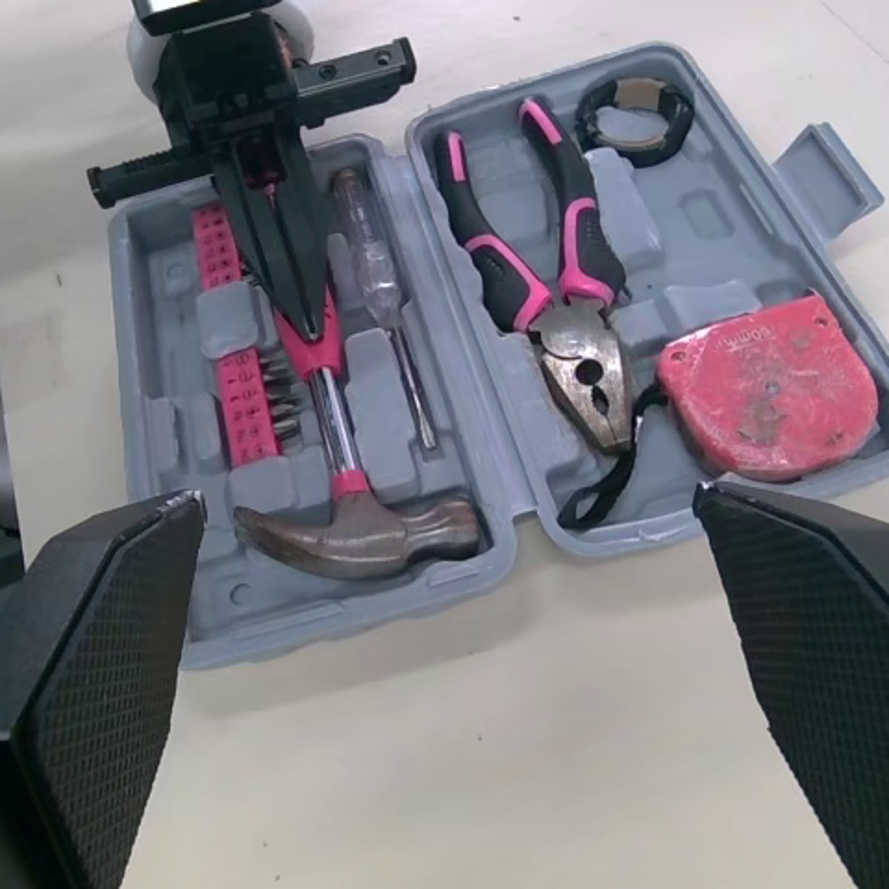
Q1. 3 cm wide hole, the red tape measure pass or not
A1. nope

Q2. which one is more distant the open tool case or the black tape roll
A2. the black tape roll

